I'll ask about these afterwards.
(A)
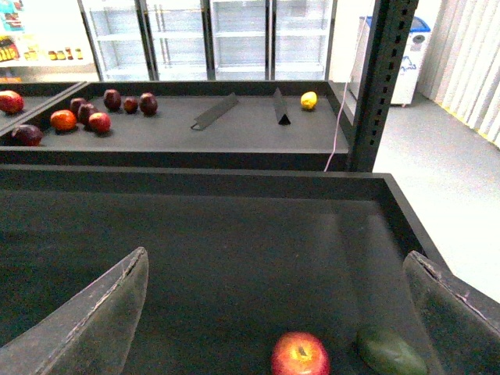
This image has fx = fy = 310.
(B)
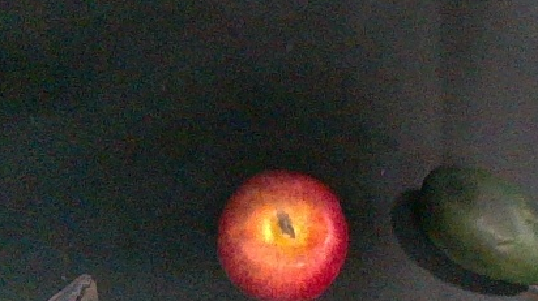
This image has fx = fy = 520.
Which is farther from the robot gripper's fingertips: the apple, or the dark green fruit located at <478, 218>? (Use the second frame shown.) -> The dark green fruit
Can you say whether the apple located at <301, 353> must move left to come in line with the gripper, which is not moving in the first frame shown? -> Yes
